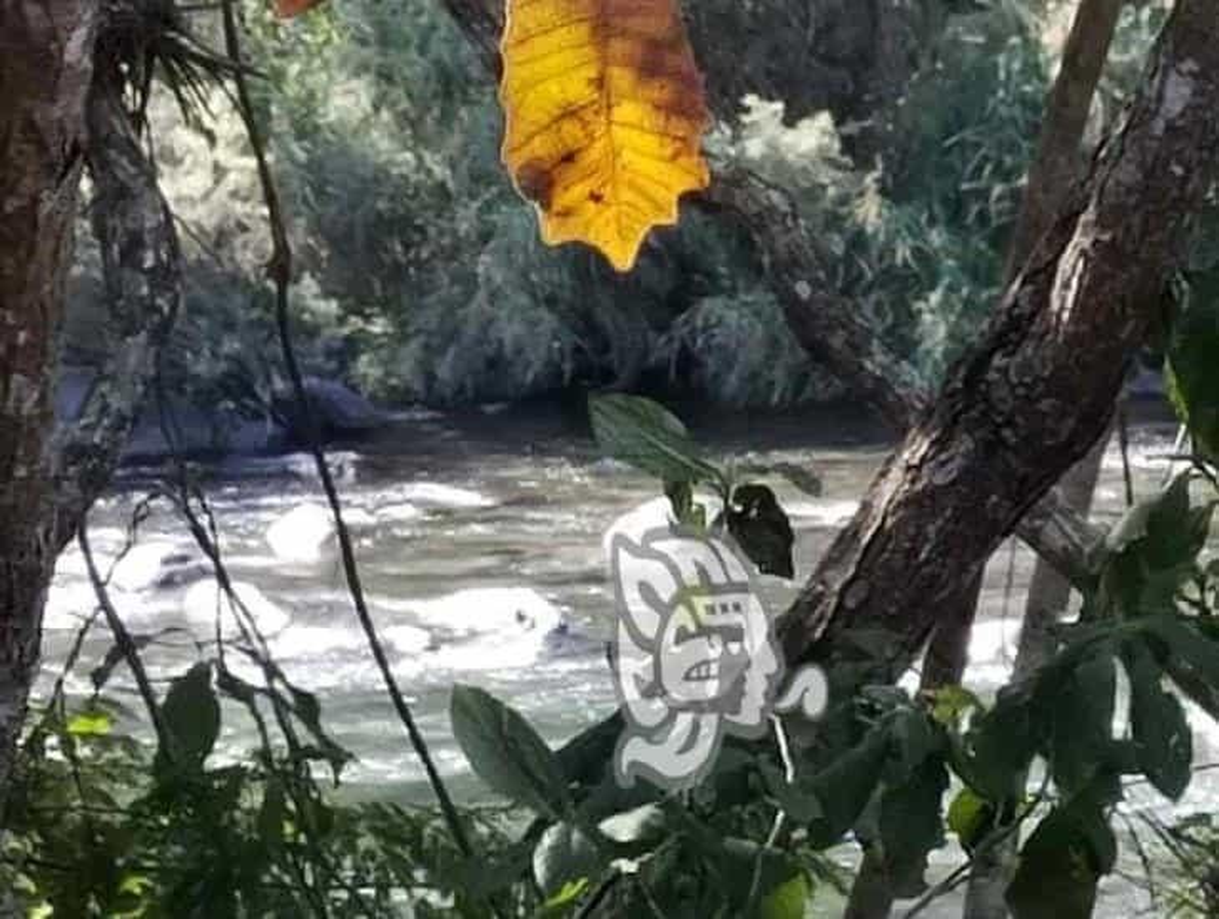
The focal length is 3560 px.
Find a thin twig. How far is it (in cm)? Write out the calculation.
Location: (126, 644)
Edges: (80, 520), (172, 759)
Size in the image = sqrt((172 - 80)^2 + (759 - 520)^2) = 256 px
Actual size: about 28.1 cm
Depth = focal length * actual size / size in the image = 3560 * 28.1 / 256 = 390.8 cm
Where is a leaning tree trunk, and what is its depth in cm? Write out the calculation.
Location: (122, 289)
Edges: (62, 545), (132, 14)
Size in the image = sqrt((132 - 62)^2 + (545 - 14)^2) = 536 px
Actual size: about 58.7 cm
Depth = focal length * actual size / size in the image = 3560 * 58.7 / 536 = 389.9 cm
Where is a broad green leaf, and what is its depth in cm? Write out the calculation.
Location: (1158, 726)
Edges: (1134, 640), (1178, 797)
Size in the image = sqrt((1178 - 1134)^2 + (797 - 640)^2) = 163 px
Actual size: about 13.5 cm
Depth = focal length * actual size / size in the image = 3560 * 13.5 / 163 = 294.8 cm
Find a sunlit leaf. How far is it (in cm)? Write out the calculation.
Location: (648, 440)
Edges: (588, 401), (720, 480)
Size in the image = sqrt((720 - 588)^2 + (480 - 401)^2) = 154 px
Actual size: about 14.3 cm
Depth = focal length * actual size / size in the image = 3560 * 14.3 / 154 = 330.6 cm
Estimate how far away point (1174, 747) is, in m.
2.96
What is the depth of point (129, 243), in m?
3.94
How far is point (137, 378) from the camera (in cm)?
375.0
